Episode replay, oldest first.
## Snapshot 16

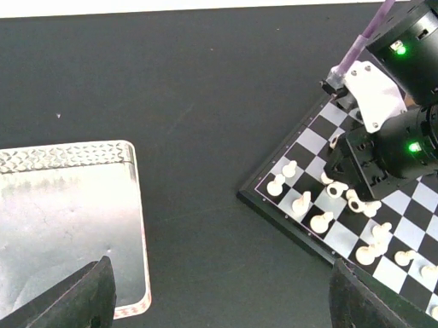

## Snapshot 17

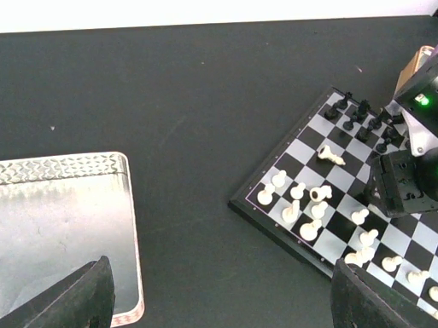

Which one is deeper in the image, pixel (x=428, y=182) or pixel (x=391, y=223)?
The more distant is pixel (x=391, y=223).

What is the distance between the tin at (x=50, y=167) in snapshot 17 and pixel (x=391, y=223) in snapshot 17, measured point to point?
Around 0.411 m.

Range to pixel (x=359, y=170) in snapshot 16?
It's roughly 0.292 m from the lens.

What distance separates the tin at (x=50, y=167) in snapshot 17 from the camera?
Roughly 0.370 m.

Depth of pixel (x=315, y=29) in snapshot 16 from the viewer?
Roughly 0.593 m.

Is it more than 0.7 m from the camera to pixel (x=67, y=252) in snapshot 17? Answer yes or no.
no

